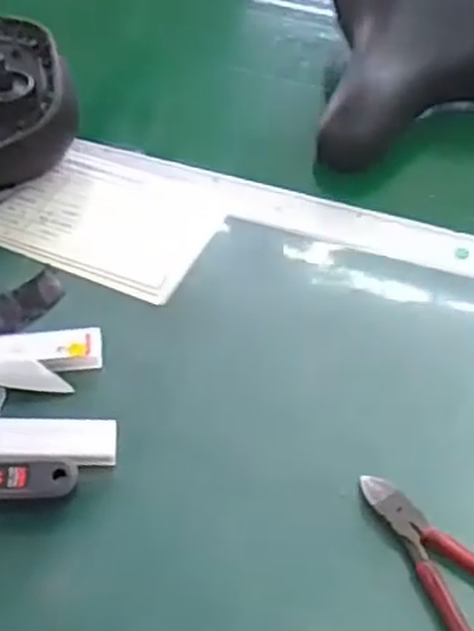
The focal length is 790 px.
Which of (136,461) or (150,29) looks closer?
(136,461)

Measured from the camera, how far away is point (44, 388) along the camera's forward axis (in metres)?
0.485

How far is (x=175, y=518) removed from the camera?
17.00 inches

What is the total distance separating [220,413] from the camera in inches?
18.83

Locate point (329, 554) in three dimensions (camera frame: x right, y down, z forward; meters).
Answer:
(0.050, 0.130, 0.416)

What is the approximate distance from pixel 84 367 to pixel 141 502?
0.100 m

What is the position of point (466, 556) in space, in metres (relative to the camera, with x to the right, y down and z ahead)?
(0.122, 0.127, 0.401)

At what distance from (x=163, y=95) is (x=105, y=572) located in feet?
2.673

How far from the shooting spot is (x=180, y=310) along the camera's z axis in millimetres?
533

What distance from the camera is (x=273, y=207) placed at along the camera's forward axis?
23.53 inches

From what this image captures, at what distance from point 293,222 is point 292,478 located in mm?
209

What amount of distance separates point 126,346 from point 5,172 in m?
0.180

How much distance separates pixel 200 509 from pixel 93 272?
0.198 m

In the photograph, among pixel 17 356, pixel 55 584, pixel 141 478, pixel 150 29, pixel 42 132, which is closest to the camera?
pixel 55 584

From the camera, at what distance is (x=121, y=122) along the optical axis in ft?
3.505

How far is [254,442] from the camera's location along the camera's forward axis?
18.31 inches

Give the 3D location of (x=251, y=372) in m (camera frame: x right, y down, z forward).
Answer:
(0.009, 0.036, 0.496)

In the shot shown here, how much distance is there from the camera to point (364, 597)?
396mm

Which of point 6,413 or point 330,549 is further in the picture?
point 6,413

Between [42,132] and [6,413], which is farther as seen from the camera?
[42,132]

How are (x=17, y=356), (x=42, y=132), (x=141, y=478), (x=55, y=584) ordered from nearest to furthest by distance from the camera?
(x=55, y=584) → (x=141, y=478) → (x=17, y=356) → (x=42, y=132)

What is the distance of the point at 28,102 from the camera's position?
0.602m

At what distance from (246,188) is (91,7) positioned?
0.590 metres
